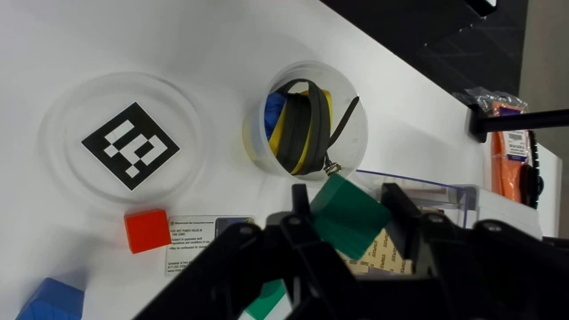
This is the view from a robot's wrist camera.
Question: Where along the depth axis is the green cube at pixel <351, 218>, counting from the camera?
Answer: 149 millimeters

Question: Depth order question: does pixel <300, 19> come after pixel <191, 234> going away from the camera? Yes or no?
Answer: yes

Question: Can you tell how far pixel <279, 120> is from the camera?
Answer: 298 millimeters

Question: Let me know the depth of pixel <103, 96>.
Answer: 272 millimeters

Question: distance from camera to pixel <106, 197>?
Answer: 268 millimeters

